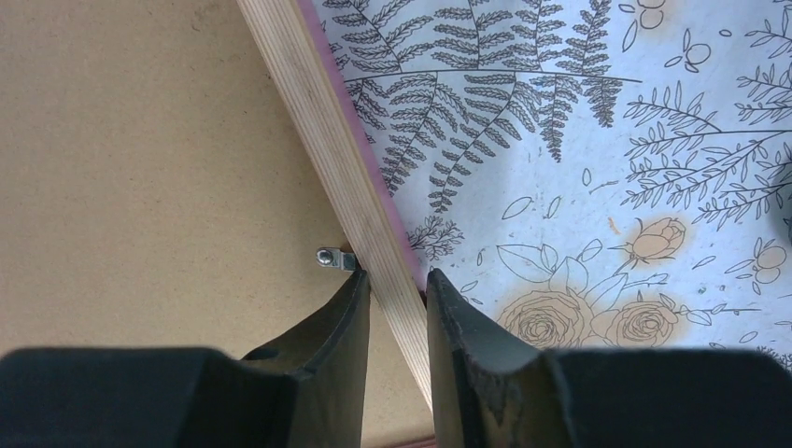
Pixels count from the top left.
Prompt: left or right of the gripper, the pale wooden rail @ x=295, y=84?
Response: Left.

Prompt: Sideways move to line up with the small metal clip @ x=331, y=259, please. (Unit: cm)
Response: 2.5 centimeters left.

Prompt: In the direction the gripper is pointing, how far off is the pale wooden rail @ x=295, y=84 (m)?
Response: 0.030 meters.

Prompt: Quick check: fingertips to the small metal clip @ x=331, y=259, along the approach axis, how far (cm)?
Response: 0.7 centimeters.

